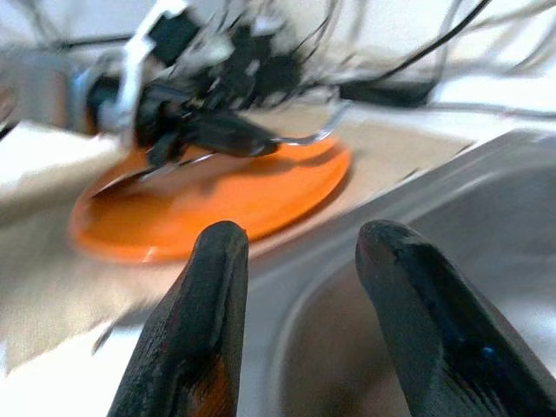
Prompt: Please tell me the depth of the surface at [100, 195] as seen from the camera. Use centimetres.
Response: 30.4

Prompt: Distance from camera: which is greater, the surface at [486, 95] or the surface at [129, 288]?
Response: surface at [486, 95]

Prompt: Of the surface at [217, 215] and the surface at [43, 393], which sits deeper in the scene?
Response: surface at [217, 215]

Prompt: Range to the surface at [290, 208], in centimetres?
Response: 25.4

